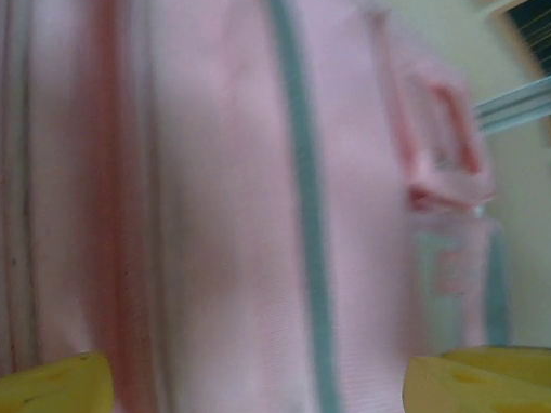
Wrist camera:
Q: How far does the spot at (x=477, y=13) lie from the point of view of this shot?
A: The spot at (x=477, y=13) has a depth from the camera of 19.5 inches.
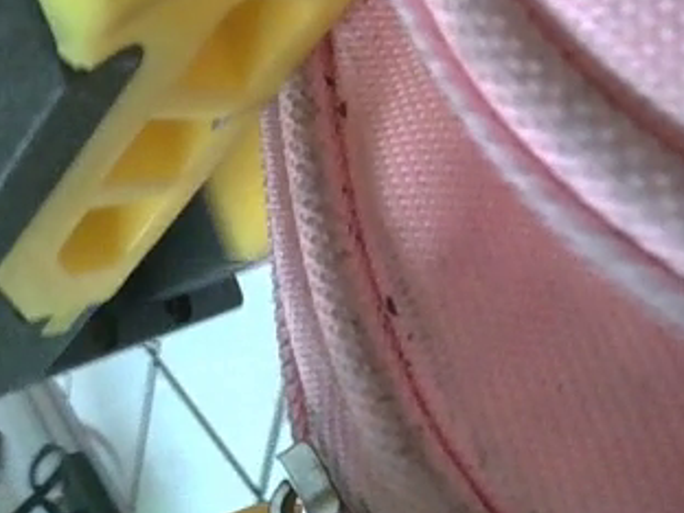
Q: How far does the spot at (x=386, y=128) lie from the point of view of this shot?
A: The spot at (x=386, y=128) has a depth from the camera of 2.8 inches.
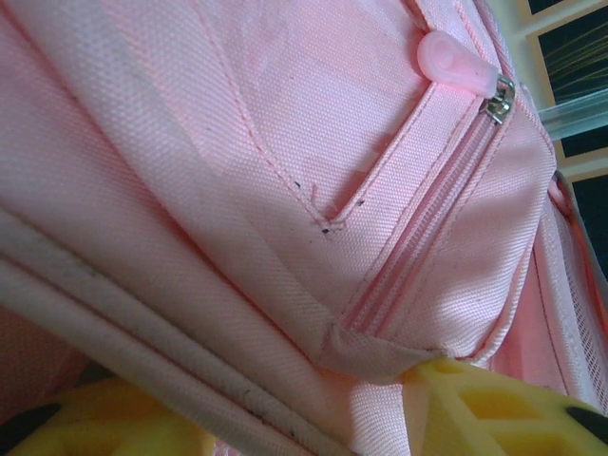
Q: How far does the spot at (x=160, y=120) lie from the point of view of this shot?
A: The spot at (x=160, y=120) has a depth from the camera of 2.6 inches.
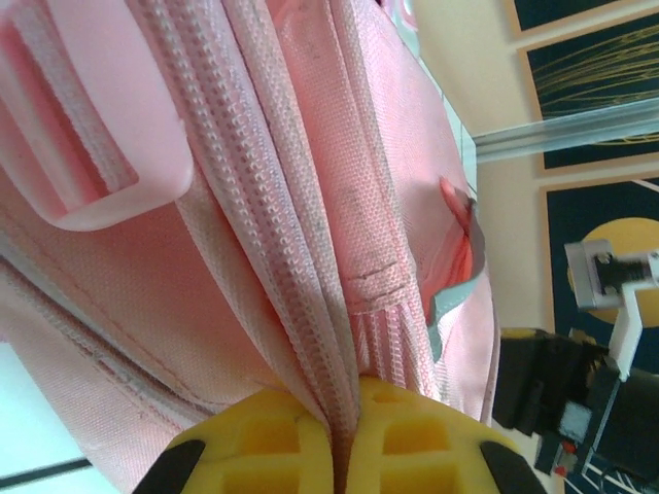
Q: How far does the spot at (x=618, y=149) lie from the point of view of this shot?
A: The spot at (x=618, y=149) has a depth from the camera of 27.2 inches.
